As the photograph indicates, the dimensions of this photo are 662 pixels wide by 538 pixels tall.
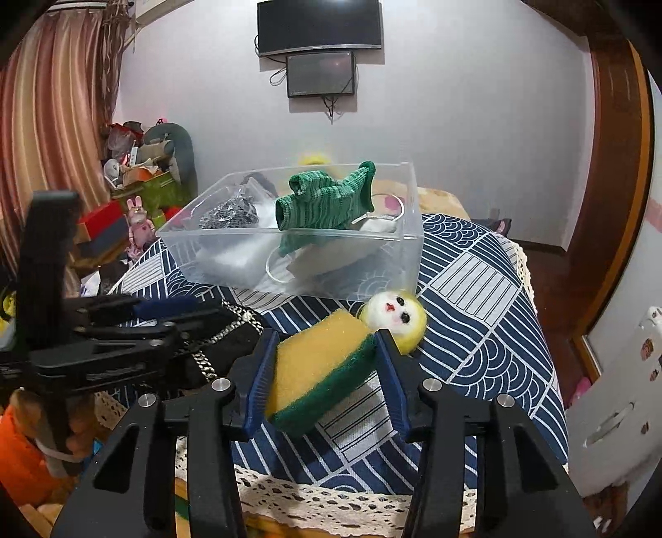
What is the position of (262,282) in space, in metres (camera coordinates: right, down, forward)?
(-0.056, 0.007, 0.232)

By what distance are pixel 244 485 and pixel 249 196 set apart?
0.867ft

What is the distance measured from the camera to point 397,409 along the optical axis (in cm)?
7.5

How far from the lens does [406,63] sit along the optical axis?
105.2cm

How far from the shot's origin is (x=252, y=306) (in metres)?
0.23

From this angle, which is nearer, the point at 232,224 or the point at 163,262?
the point at 232,224

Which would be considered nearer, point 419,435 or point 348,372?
point 419,435

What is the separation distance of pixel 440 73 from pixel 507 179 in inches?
33.15

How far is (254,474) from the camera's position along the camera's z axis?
0.374 ft

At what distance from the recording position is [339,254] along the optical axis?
18.2cm

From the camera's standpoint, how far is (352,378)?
0.12 meters

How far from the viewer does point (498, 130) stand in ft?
3.81

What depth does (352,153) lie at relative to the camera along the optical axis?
1457mm

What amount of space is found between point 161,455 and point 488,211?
1.97 metres

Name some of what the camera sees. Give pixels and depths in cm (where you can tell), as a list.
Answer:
- clear plastic bin [393, 243]
- sponge [318, 363]: 11.1 cm
- patterned blue cloth [476, 290]: 20.5 cm

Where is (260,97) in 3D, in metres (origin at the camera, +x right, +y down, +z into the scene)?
(-0.399, -1.121, 1.291)

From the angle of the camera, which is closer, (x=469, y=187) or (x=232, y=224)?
(x=232, y=224)

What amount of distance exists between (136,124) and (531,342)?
2.25 metres
